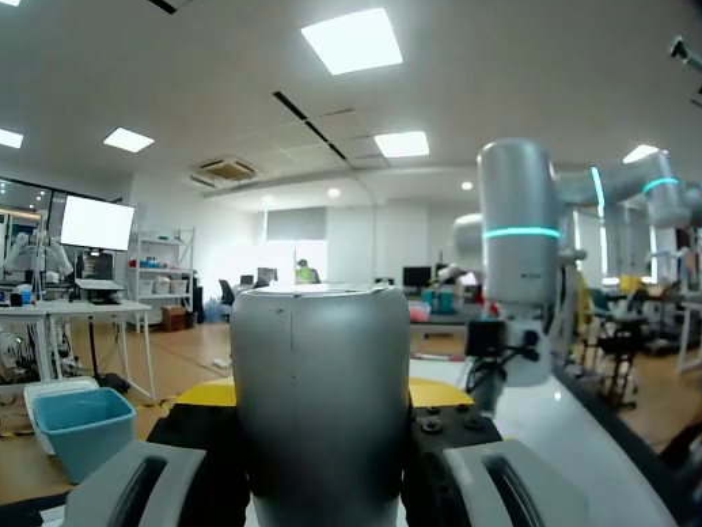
> Camera-to-spot at (519, 393) range? Use m.
About 0.50 m
> Camera-to-spot at (462, 209) range? Use m.
About 4.66 m
> Camera-to-spot at (122, 256) range? Use m.
About 3.62 m
> Camera-to-spot at (164, 398) range? Use m.
About 1.67 m
